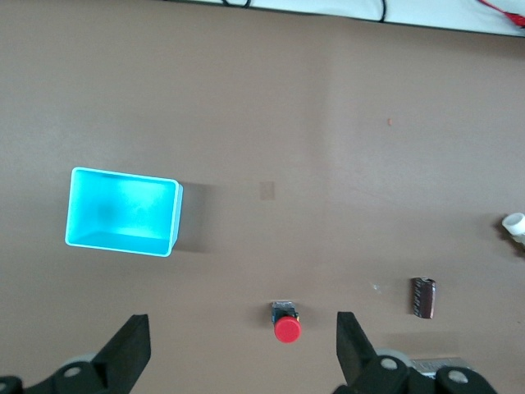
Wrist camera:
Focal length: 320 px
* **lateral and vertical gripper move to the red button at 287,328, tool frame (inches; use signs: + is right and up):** (1.7, -5.9)
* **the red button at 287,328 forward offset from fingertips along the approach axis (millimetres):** 284
